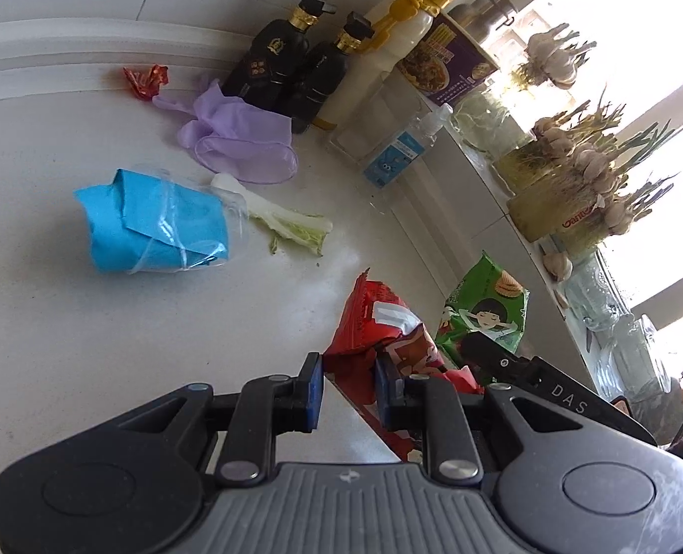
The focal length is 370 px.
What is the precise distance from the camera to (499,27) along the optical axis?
38.1cm

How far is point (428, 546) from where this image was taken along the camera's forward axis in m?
0.043

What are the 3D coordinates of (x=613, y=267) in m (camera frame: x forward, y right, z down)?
(0.385, 0.354, -0.013)

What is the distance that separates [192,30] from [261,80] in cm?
9.4

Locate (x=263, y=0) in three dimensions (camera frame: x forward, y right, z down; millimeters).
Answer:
(297, -83, -287)

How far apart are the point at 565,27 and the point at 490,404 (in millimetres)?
479

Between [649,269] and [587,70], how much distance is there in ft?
0.939

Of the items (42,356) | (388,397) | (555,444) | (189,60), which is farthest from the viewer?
(189,60)

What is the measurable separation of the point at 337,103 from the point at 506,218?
240mm

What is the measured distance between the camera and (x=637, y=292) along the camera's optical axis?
0.391 m

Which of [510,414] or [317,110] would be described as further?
[317,110]

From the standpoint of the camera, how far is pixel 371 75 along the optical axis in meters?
0.373

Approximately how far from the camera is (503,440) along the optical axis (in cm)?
7.4

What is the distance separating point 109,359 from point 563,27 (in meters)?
0.564

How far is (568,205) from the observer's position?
0.360 meters

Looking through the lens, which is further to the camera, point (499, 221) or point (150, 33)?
point (499, 221)

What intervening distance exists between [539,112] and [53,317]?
53.3cm

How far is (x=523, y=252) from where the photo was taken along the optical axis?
1.285 ft

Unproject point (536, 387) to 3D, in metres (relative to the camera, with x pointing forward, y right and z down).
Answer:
(0.169, 0.103, 0.059)

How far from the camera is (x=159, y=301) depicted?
0.221 meters

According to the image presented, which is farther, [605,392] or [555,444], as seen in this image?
[605,392]

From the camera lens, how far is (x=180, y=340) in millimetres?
219

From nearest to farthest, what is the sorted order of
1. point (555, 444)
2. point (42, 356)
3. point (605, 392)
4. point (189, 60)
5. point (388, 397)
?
1. point (555, 444)
2. point (388, 397)
3. point (42, 356)
4. point (189, 60)
5. point (605, 392)
